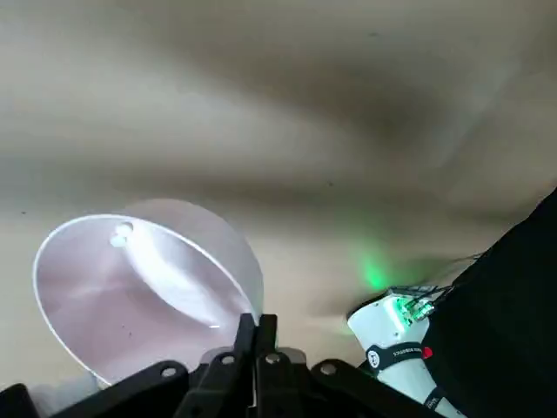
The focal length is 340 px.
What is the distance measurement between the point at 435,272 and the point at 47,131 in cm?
79.7

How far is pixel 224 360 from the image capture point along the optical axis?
0.356 ft

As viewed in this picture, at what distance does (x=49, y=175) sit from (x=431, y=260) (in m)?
0.726

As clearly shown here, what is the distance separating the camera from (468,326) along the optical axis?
77.9 cm

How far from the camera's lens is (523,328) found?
2.233 feet

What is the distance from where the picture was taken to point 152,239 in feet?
0.577

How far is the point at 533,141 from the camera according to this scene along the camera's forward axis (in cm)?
54.6

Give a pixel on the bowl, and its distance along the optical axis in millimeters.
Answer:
[131,287], 186 millimeters

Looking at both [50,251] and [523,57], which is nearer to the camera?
[50,251]

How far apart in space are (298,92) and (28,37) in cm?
25.4

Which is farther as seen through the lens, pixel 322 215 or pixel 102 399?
pixel 322 215

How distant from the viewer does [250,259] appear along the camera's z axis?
0.502ft

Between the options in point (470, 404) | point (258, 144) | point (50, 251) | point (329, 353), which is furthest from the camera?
point (329, 353)

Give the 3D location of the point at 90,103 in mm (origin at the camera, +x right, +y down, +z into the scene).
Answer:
(-189, -107, 333)

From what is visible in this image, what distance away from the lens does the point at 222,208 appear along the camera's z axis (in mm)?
482

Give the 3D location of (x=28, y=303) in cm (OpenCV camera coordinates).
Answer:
(-38.9, 14.4, 51.7)

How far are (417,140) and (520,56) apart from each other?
15.5cm

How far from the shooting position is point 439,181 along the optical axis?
1.839 ft
